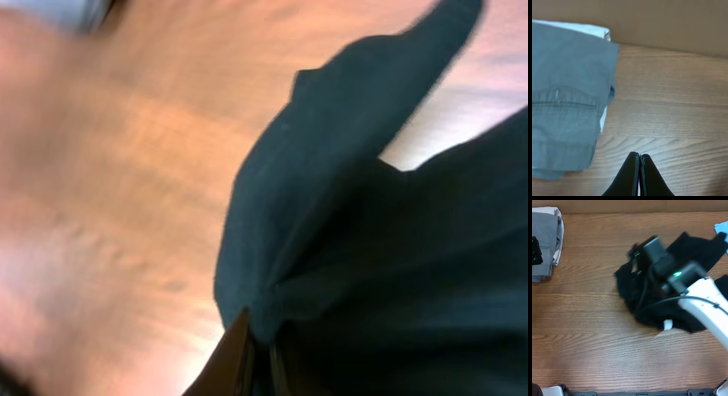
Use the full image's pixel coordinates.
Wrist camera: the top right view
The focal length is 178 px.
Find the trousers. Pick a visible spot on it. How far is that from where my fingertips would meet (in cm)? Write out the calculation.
Where the fingertips would meet: at (638, 161), depth ≈ 9.5 cm
Trousers: at (537, 93), depth ≈ 28.7 cm
Forward = object depth - fingertip depth = 28.7 - 9.5 = 19.2 cm
Right of the fingertips ≈ -16.8 cm
Down from the fingertips ≈ -4.2 cm
Distance = √(forward² + right² + down²) = √(19.2² + (-16.8)² + (-4.2)²) = 25.9 cm
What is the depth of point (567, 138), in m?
0.279
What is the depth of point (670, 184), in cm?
35.6
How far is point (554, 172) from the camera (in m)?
0.286
